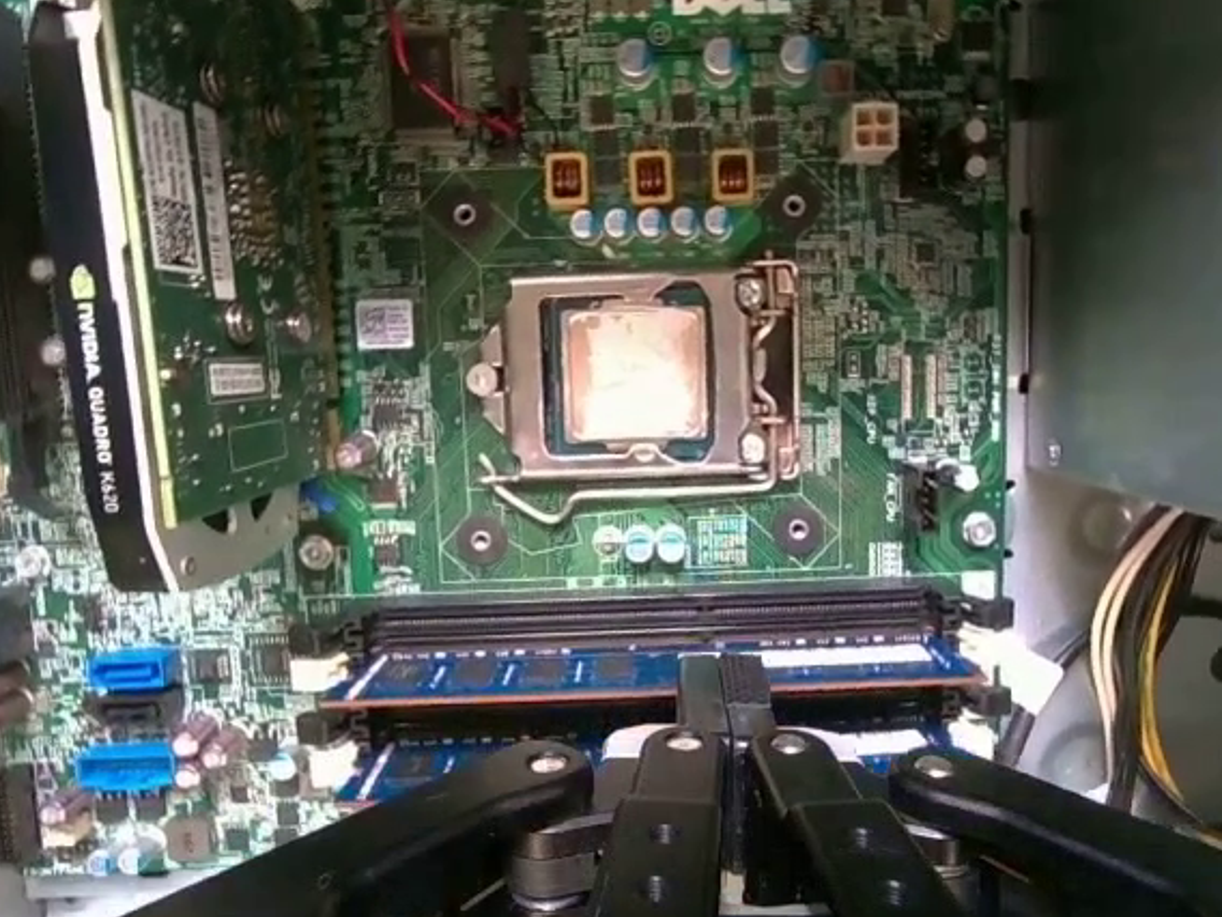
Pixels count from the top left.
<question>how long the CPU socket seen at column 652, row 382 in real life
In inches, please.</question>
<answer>About 2.9 in</answer>
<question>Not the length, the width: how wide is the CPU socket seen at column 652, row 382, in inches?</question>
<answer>About 2.0 in</answer>
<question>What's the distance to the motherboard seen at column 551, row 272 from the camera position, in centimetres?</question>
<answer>About 19.3 cm</answer>
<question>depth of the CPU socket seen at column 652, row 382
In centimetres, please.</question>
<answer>About 19.3 cm</answer>
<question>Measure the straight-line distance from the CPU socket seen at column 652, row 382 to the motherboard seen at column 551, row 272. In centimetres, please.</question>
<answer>About 3.4 cm</answer>
